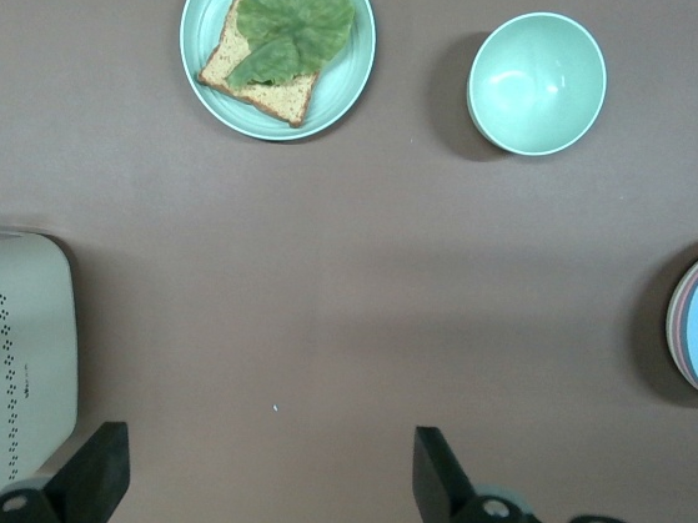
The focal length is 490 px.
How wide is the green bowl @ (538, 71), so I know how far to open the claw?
131 mm.
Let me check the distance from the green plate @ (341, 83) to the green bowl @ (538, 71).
206 mm.
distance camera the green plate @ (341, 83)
506 mm.
